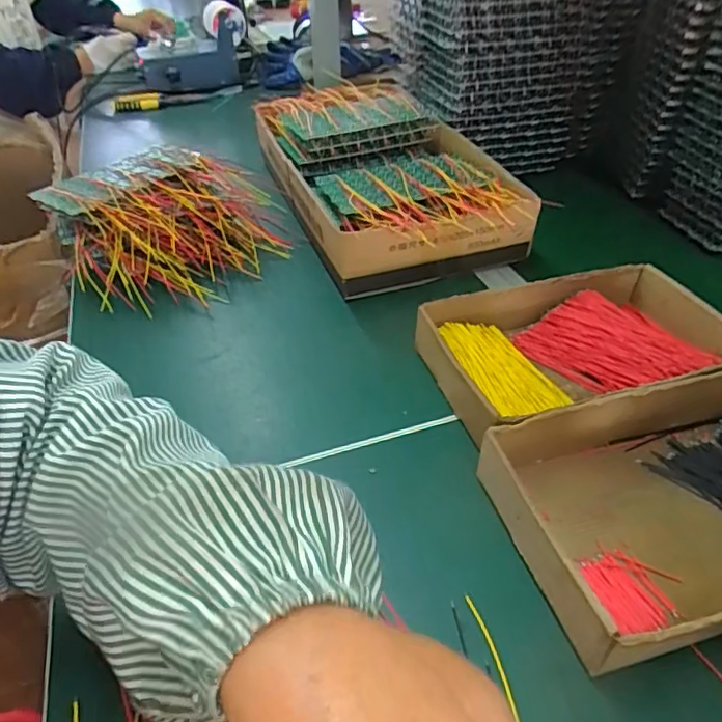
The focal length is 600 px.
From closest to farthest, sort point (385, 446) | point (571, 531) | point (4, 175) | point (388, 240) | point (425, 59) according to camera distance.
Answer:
point (571, 531), point (385, 446), point (388, 240), point (425, 59), point (4, 175)

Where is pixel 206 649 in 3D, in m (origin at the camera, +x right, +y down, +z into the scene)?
(-0.045, 0.085, 0.176)

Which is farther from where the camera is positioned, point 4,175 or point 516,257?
point 4,175

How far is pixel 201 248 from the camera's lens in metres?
0.637

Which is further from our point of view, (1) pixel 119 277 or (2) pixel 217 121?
(2) pixel 217 121

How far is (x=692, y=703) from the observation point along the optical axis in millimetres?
296

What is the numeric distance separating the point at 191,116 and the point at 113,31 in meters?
0.379

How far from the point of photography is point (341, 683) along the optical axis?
16.4cm

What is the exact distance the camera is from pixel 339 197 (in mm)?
635

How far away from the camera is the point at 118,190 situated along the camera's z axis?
638mm

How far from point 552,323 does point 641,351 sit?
77mm

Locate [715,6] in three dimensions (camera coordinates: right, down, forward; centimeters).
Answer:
(36.5, -36.5, 61.7)

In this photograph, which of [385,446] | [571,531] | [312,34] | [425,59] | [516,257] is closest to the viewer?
[571,531]

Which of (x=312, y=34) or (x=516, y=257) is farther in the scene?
(x=312, y=34)

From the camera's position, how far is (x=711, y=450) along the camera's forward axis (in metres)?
0.420

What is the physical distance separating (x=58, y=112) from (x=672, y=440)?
1377mm

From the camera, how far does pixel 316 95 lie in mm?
830

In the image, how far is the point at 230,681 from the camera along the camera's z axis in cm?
16.9

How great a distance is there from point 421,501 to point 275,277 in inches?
12.51

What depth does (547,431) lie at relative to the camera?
400 mm

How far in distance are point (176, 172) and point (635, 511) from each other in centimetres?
56.7

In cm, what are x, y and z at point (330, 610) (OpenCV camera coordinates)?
(-1.0, 7.8, 18.8)

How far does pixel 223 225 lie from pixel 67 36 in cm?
120.3
